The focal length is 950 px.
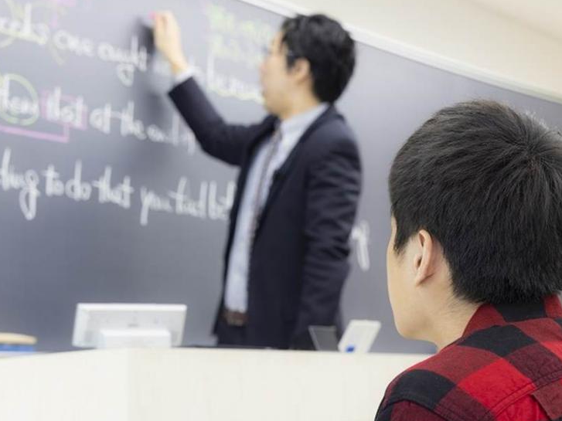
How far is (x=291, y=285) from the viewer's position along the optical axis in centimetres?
234

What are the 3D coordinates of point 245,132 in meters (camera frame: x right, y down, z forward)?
(-0.10, -0.21, 2.59)

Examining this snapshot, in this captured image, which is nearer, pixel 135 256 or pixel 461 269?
pixel 461 269

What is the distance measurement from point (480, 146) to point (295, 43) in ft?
5.23

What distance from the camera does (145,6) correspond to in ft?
8.33

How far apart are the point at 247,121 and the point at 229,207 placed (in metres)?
0.28

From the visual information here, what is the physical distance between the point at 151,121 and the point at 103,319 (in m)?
0.73

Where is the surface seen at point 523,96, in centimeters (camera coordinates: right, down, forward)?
(92, -43, 357)

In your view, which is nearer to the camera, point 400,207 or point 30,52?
point 400,207

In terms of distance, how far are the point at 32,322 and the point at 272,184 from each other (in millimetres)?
673

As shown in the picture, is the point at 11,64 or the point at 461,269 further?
the point at 11,64

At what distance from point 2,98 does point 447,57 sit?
1.99 m

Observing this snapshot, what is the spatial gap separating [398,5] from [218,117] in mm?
1354

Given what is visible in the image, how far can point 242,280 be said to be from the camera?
7.99 feet

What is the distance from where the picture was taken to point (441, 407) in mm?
811

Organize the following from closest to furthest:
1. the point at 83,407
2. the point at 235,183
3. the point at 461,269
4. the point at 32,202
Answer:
the point at 461,269 → the point at 83,407 → the point at 32,202 → the point at 235,183

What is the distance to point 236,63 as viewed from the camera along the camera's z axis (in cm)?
278

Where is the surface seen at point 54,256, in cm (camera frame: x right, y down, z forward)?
(-53, 11, 224)

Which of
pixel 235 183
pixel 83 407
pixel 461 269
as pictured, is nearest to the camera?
pixel 461 269

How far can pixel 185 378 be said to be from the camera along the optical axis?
1.45 m

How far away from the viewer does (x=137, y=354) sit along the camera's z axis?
54.3 inches

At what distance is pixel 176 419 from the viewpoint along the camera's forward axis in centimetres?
143

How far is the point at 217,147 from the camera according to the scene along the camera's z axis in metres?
2.58
